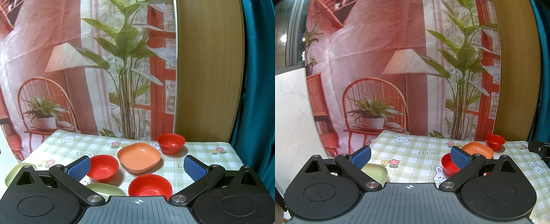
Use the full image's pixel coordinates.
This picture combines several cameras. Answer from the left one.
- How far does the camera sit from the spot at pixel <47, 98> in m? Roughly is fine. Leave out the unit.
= 0.68
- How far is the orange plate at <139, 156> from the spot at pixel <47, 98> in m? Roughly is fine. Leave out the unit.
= 0.58
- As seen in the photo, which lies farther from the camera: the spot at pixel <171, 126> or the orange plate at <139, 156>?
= spot at pixel <171, 126>
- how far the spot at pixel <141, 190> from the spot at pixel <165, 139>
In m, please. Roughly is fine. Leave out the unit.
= 0.28
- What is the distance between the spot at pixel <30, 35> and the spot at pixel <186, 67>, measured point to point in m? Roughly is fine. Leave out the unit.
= 0.80
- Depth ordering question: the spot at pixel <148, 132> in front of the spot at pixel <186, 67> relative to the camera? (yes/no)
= no
